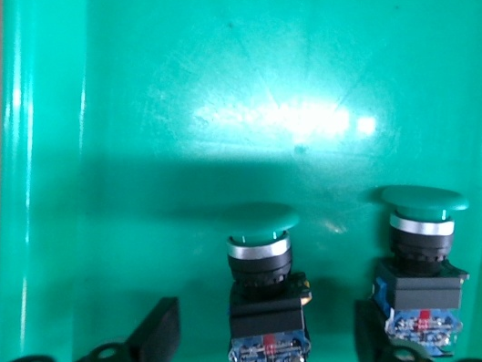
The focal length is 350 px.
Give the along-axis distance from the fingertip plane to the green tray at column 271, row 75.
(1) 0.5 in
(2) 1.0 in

2

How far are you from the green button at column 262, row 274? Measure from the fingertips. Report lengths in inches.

0.8 in

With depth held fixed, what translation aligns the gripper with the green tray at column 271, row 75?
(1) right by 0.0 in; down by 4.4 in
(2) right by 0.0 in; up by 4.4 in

2

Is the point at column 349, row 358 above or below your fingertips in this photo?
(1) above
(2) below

2

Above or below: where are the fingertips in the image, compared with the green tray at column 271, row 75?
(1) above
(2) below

2

